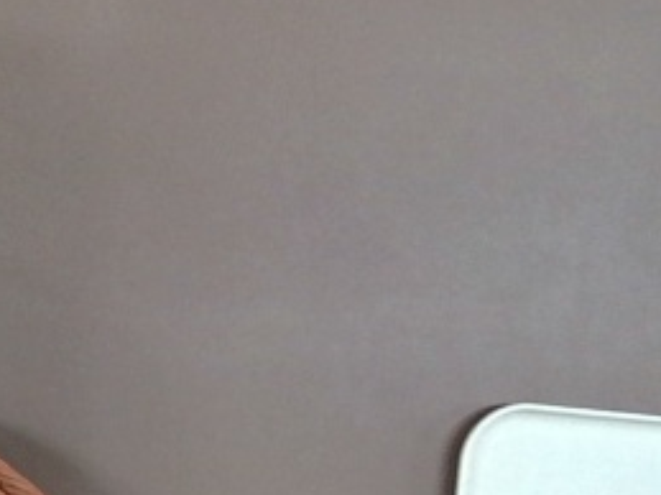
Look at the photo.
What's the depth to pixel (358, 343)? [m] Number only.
0.527
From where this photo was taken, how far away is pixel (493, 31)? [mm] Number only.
553
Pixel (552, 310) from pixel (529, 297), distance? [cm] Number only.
1.4
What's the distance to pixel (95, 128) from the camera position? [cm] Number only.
51.2
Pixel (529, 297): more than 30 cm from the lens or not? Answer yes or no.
yes
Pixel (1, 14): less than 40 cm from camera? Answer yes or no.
no
